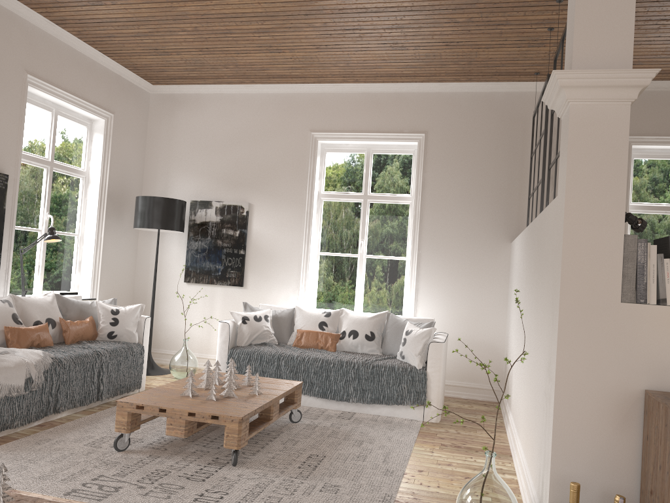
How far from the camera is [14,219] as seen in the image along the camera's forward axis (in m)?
4.81

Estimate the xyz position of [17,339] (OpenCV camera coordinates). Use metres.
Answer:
(-2.19, 0.61, 4.01)

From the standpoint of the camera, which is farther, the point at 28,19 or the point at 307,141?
the point at 307,141

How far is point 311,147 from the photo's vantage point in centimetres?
615

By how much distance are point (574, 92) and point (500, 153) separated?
3.41 metres

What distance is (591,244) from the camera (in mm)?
2344

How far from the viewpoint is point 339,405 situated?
4.76 meters

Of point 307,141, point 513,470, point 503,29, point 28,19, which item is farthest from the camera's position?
point 307,141

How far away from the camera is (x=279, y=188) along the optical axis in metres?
6.20

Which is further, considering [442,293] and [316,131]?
[316,131]

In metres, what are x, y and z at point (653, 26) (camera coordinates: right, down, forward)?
(2.34, -1.65, 4.27)

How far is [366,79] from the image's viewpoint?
5.85 metres

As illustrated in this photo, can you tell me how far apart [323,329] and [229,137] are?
248cm

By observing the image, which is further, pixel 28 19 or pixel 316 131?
pixel 316 131

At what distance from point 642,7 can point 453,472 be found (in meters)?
3.35

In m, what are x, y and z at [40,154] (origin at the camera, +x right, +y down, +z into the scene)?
(-2.69, -0.89, 5.30)

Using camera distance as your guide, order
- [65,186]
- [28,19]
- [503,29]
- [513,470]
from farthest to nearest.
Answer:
[65,186]
[28,19]
[503,29]
[513,470]

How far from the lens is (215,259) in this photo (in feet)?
20.6

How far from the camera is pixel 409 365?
4.68 meters

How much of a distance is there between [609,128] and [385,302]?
3.92m

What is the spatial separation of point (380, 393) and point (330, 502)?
186 centimetres

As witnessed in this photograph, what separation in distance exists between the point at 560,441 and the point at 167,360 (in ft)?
16.1

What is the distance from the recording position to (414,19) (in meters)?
4.44
